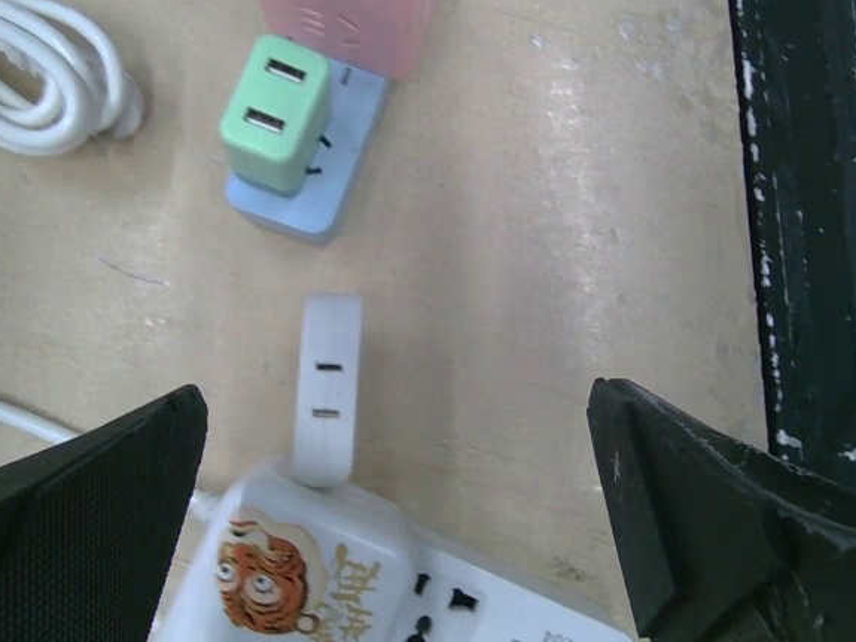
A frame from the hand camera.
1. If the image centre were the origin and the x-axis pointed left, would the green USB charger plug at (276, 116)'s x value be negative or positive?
positive
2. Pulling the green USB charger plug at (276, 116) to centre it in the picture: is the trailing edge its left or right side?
left
